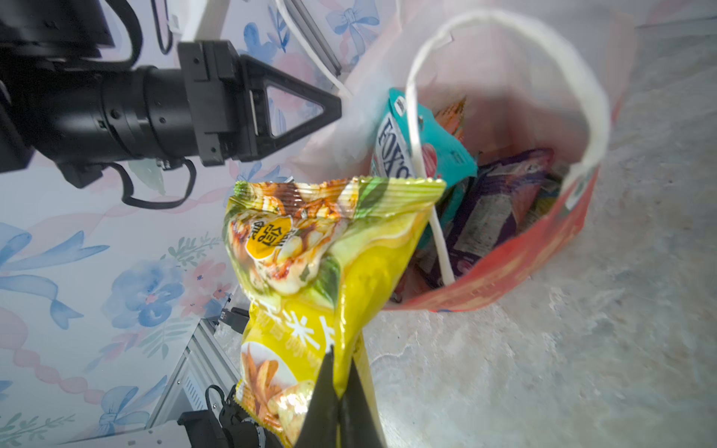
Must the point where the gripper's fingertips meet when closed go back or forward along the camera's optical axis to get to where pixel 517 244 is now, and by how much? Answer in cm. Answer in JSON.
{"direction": "forward", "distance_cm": 2.2}

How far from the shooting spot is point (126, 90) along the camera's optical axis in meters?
0.164

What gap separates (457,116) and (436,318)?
0.804ft

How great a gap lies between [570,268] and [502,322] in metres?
0.096

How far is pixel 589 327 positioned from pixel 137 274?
723 millimetres

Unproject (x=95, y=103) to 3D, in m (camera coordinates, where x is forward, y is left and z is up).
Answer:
(0.161, 0.156, 0.073)

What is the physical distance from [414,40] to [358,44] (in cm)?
48.0

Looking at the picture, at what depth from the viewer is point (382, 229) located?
0.097 metres

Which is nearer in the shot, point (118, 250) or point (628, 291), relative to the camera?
point (628, 291)

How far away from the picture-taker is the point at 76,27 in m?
0.148

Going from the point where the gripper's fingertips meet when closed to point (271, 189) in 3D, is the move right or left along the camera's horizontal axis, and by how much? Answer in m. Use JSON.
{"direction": "left", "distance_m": 0.036}

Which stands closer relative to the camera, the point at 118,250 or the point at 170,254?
the point at 118,250

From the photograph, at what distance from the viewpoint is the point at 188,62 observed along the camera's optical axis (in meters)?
0.145

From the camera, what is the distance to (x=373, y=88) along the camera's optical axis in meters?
0.217

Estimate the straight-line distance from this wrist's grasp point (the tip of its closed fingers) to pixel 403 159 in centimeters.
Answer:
14.5

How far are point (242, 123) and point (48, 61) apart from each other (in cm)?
11.8

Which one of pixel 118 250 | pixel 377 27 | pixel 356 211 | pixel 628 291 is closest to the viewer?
pixel 356 211

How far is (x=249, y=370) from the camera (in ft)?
0.411

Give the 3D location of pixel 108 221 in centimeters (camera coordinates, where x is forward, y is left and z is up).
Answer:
(45.6, 41.8, 0.6)

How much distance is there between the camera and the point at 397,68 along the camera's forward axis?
219mm

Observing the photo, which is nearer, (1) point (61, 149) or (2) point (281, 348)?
(2) point (281, 348)

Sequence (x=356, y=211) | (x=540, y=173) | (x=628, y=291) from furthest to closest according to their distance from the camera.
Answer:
(x=628, y=291) → (x=540, y=173) → (x=356, y=211)

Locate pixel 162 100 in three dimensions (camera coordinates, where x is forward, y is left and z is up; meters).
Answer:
(0.166, 0.117, 0.077)

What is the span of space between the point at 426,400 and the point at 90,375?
0.648 metres

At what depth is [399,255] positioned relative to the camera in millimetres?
94

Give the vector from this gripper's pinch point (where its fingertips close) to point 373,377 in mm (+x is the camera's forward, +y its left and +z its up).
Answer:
(273, -52, -160)

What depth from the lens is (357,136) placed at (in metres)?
0.233
